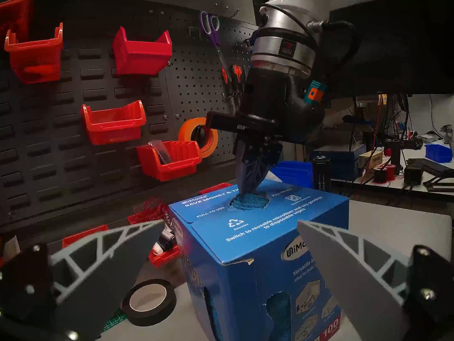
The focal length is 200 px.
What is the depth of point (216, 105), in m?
0.67
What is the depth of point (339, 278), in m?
0.07
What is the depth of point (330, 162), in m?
0.63
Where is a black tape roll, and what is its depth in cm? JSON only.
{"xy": [147, 306], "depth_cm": 37.2}
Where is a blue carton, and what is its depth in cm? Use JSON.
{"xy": [266, 309], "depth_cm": 17.5}
